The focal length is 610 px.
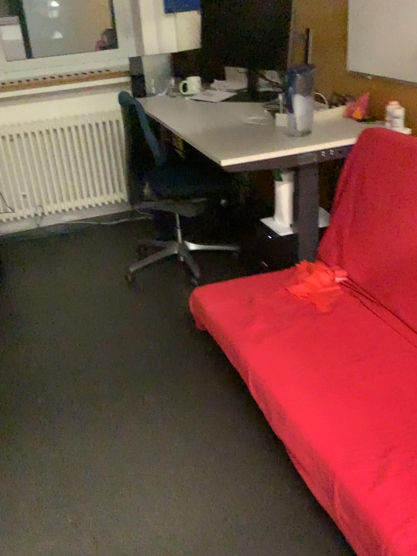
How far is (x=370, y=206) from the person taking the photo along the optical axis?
2.30 meters

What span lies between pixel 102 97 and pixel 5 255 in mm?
1232

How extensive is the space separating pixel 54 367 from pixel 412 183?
64.5 inches

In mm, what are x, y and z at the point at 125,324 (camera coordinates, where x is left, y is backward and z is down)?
(400, -2945, 224)

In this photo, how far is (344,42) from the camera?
2921mm

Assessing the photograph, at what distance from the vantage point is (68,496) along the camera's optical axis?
1936 mm

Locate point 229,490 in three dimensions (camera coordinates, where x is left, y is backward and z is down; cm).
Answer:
(-7, -191, 67)

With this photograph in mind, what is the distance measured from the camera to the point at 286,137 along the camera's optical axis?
8.14 feet

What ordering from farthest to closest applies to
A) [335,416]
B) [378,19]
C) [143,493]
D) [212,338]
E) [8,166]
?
[8,166], [378,19], [212,338], [143,493], [335,416]

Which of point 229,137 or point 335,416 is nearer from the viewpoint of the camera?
point 335,416

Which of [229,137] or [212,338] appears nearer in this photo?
[212,338]

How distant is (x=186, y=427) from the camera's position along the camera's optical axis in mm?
2225

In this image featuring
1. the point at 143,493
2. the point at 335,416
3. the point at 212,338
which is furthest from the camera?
the point at 212,338

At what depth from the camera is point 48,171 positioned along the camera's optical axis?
4.03 meters

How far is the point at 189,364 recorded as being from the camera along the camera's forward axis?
8.52 ft

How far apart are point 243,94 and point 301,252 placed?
120 centimetres

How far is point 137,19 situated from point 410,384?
311 cm

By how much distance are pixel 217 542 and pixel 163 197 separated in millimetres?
1923

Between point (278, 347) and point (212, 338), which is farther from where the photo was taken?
point (212, 338)

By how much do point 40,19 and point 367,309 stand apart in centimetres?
290

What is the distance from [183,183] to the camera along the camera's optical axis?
10.9ft

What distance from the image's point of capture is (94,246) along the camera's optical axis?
3.89 metres

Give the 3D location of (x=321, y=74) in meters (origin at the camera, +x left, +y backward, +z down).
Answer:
(-0.57, -3.13, -1.02)
